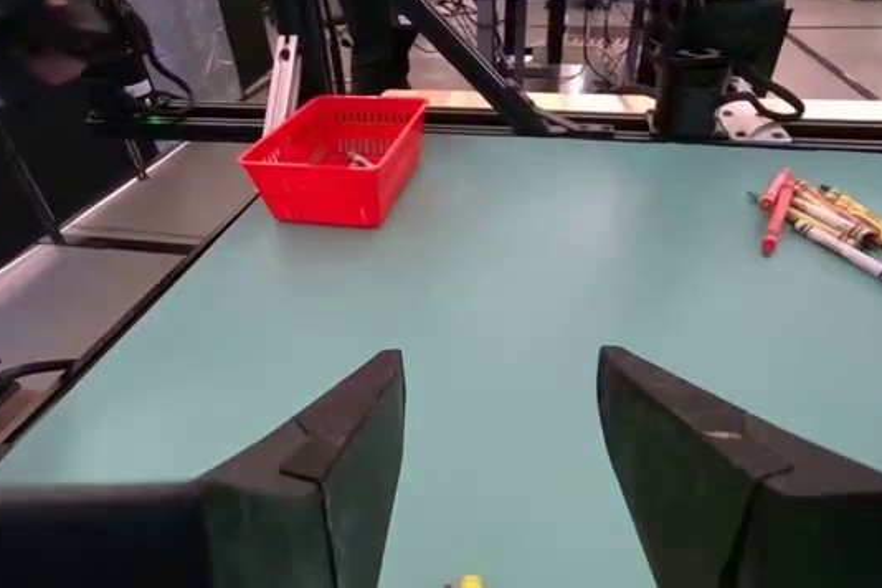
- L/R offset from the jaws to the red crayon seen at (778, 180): right by 26 cm
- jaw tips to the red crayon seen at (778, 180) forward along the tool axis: 35 cm
